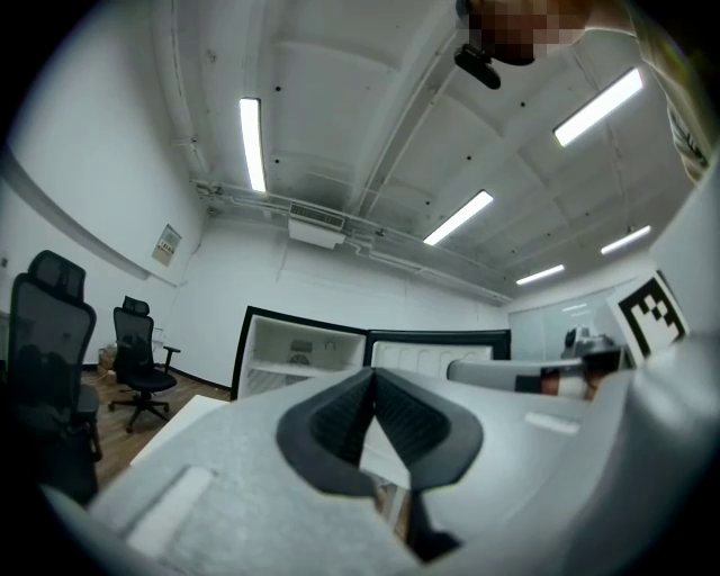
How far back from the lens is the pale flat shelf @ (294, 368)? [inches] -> roughly 24.3 inches
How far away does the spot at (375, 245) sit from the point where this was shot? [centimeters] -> roughly 322.1 centimeters
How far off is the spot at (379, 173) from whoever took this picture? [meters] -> roughly 2.157 meters
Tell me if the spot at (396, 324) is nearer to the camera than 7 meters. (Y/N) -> Y
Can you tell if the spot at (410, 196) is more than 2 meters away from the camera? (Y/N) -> Y
